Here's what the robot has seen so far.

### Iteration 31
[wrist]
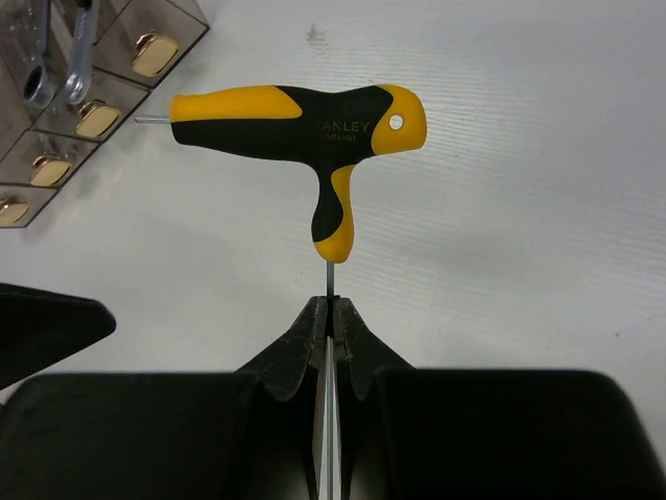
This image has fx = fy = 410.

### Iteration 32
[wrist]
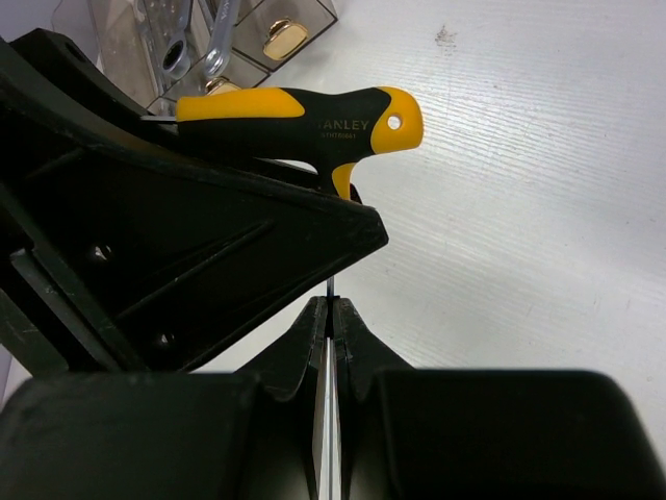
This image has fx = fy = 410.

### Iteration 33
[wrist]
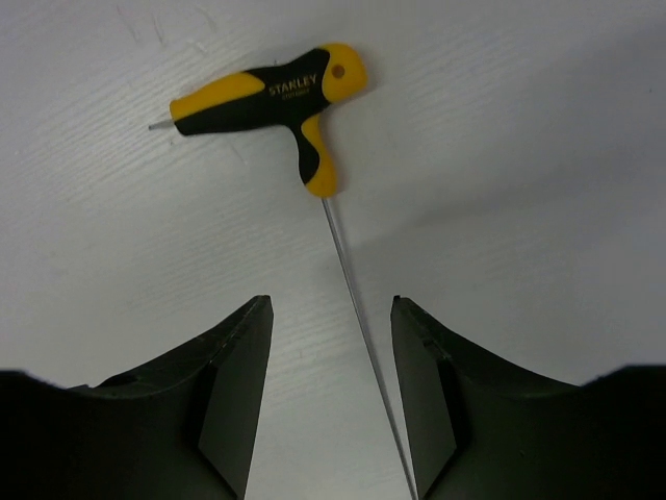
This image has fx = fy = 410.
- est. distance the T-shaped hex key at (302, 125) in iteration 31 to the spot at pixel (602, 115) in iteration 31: 19.0 cm
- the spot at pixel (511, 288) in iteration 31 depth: 24.4 cm
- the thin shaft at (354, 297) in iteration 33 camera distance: 19.0 cm
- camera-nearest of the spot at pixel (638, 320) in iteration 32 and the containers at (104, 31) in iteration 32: The spot at pixel (638, 320) in iteration 32
